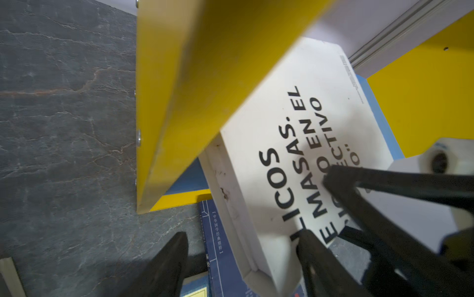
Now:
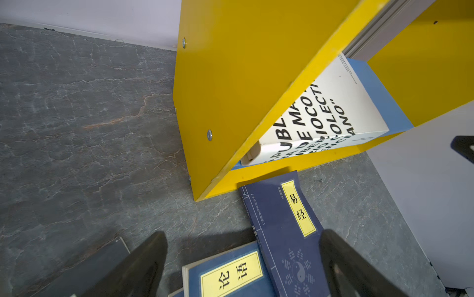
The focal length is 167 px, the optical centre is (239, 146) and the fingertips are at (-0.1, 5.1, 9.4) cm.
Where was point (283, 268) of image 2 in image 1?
out of view
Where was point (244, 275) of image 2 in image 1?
out of view
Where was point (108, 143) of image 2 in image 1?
[23, 120]
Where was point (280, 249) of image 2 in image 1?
[235, 288]
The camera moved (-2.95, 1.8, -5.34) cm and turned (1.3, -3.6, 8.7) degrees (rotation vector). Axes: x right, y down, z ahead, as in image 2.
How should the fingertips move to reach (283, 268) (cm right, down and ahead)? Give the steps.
Match in image 1: out of view, so can't triangulate
Estimated depth ≈ 24.4 cm
Right of the camera ≈ 6.4 cm
Down from the camera ≈ 16.7 cm
Offset = (right, down, depth) − fingertips = (6.4, 16.7, 24.4) − (-0.1, 5.1, 9.4) = (6.5, 11.6, 15.0) cm
Between the fingers? no
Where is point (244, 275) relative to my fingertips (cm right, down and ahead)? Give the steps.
Match in image 1: out of view, so can't triangulate
Estimated depth ≈ 22.6 cm
Right of the camera ≈ 0.6 cm
Down from the camera ≈ 16.4 cm
Offset = (right, down, depth) − fingertips = (0.6, 16.4, 22.6) − (-0.1, 5.1, 9.4) = (0.7, 11.3, 13.2) cm
Between the fingers? no
